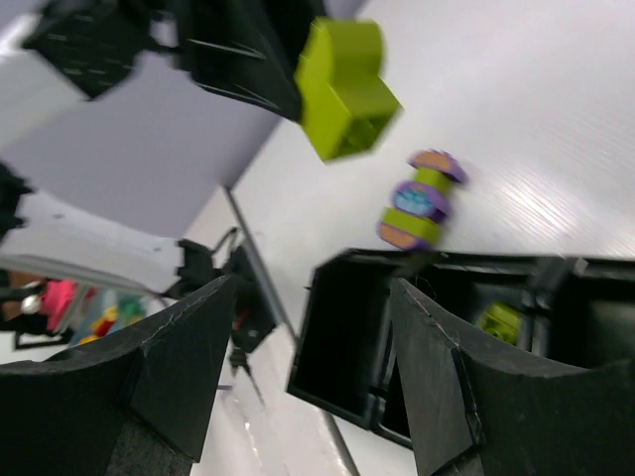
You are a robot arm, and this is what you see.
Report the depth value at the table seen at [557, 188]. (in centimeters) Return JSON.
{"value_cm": 36.4}
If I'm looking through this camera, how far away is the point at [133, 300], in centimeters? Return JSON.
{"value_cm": 90.1}
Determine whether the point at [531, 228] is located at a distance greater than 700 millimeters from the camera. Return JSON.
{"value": false}
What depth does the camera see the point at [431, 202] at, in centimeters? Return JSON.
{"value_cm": 42.3}
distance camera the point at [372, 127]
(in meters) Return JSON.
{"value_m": 0.173}
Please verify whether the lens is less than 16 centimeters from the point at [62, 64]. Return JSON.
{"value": false}
